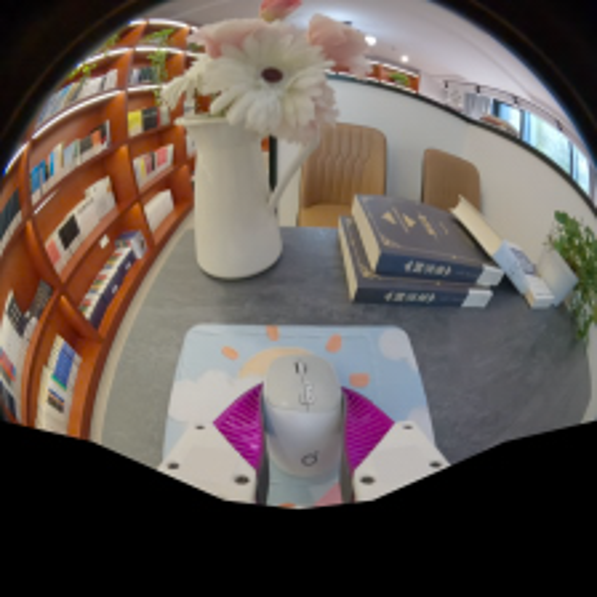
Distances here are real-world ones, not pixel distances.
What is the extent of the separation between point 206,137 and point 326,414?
25.6cm

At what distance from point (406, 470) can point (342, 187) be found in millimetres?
1167

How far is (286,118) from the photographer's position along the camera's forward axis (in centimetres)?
14.5

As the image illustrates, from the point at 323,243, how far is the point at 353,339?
0.18 m

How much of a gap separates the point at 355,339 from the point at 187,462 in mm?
211

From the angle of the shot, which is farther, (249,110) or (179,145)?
(179,145)

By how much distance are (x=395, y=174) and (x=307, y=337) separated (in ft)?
4.10

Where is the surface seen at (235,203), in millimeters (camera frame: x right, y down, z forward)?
(-72, -107, 244)

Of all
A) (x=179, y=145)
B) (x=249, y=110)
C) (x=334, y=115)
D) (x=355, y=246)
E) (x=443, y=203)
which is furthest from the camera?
(x=179, y=145)

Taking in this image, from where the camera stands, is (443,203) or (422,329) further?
(443,203)

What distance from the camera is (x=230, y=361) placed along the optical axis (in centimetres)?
22.4

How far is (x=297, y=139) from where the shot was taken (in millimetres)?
175

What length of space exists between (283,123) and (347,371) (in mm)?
234

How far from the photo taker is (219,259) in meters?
0.28

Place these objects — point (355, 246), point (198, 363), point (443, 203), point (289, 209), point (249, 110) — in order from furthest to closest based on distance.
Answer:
point (289, 209) → point (443, 203) → point (355, 246) → point (198, 363) → point (249, 110)

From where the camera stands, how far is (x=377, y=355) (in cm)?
23.3

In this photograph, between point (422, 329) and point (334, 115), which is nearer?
point (334, 115)

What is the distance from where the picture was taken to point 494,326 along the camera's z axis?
0.860ft

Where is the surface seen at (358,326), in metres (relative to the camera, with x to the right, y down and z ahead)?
(0.068, 0.033, 0.261)

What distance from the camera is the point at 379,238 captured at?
0.875 ft

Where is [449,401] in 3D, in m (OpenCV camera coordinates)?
(0.163, 0.112, 0.195)

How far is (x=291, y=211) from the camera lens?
132.9cm

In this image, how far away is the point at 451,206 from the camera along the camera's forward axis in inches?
31.85
